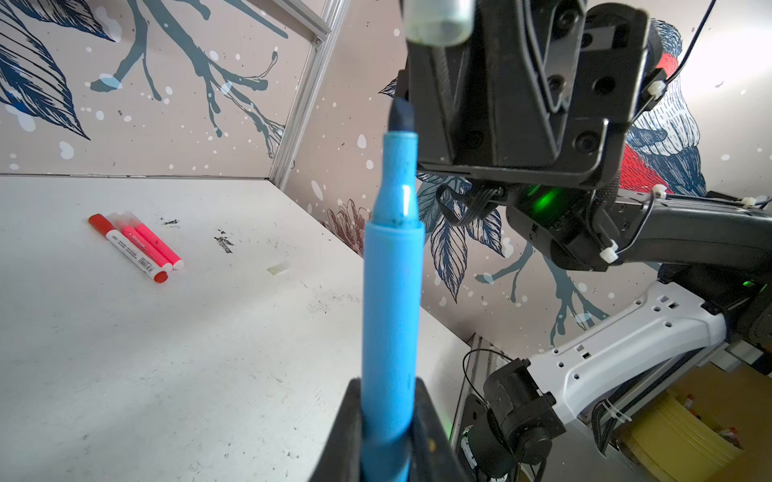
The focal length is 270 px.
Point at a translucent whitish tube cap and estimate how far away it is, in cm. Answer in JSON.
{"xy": [438, 21], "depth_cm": 5.6}
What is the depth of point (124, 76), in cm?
47.6
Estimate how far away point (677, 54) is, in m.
0.449
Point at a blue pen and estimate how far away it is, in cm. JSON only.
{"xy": [395, 226], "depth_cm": 6.1}
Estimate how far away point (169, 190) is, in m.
0.547
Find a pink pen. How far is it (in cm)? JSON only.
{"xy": [127, 216], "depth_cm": 42.1}
